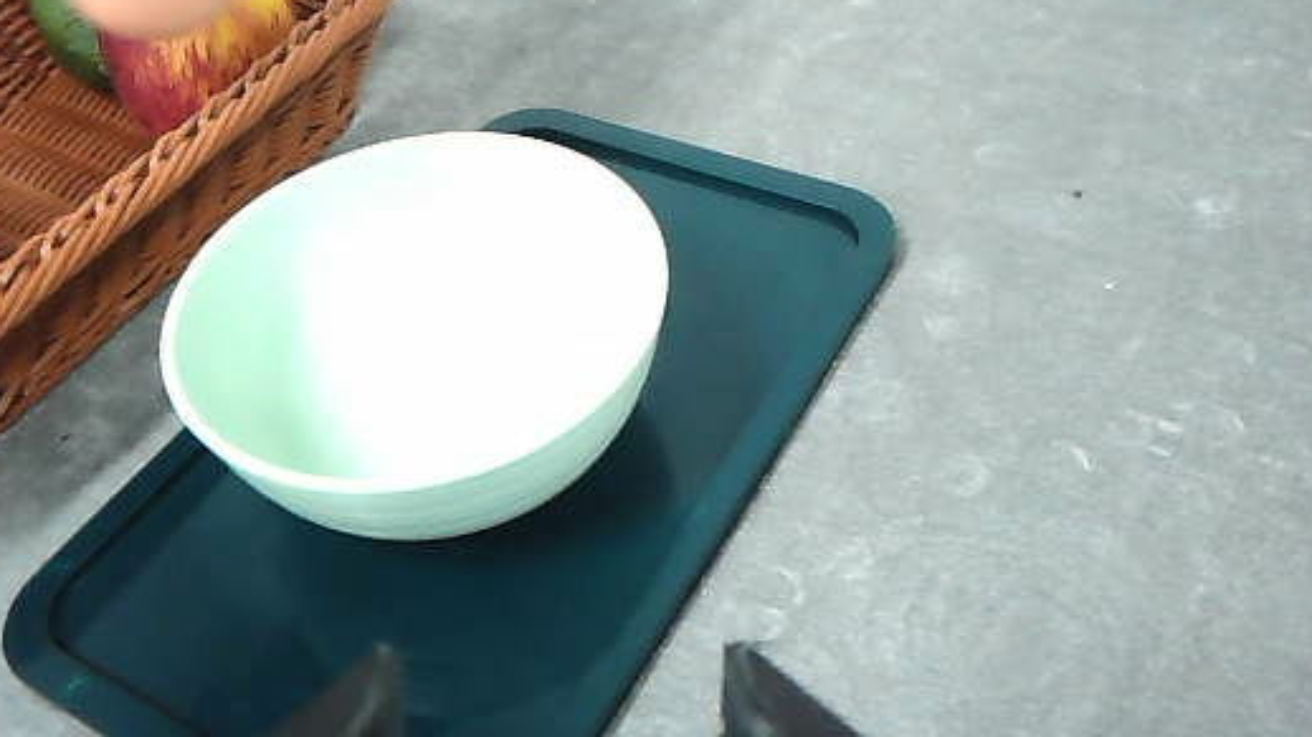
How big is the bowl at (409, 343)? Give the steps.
True size ≈ 12.9 cm
Opposite edges: (163, 335), (657, 335)
Size in the image = 657 - 163 = 494 px
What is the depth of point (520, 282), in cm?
35.1
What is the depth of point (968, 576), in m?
0.30
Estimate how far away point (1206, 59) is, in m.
0.42
